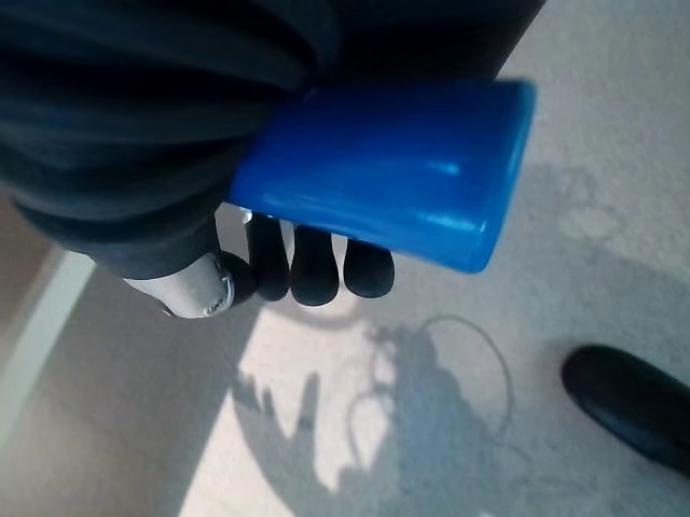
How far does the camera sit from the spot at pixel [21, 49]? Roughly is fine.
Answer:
around 0.04 metres
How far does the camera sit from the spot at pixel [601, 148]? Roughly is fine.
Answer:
around 0.39 metres
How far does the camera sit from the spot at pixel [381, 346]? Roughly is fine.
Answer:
around 0.35 metres
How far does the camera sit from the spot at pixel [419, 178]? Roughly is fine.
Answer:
around 0.06 metres
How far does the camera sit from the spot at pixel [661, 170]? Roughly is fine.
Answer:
around 0.38 metres
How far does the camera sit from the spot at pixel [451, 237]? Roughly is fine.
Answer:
around 0.06 metres
